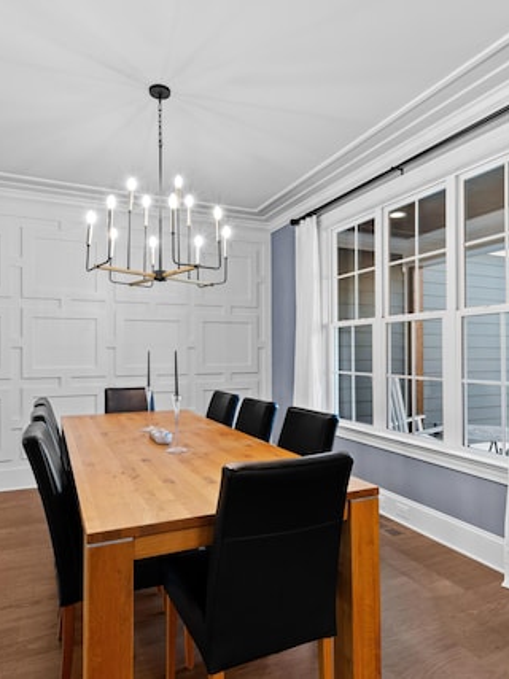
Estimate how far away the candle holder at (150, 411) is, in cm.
407.2
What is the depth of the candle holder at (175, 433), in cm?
247.3
